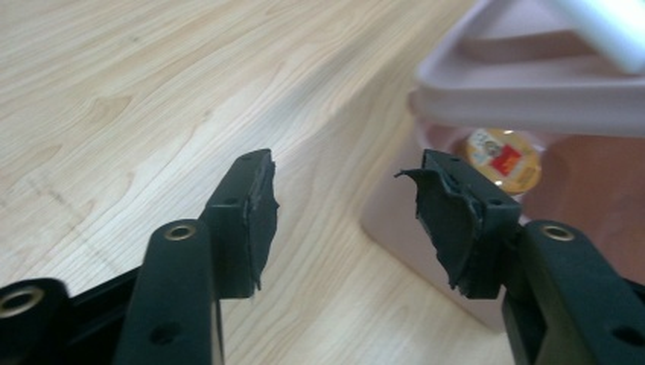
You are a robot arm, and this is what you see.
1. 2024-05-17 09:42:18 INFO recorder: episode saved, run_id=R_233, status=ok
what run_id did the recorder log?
R_233
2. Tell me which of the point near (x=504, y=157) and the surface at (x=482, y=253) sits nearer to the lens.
the surface at (x=482, y=253)
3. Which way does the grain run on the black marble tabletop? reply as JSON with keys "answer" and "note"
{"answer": "diagonally, from lower left to upper right", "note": "the surface is light wood-grain, not black marble"}
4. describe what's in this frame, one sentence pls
A black two-finger gripper is held open over a light wood-grain surface, next to a pinkish plastic container with a round yellow item with a red patch inside.
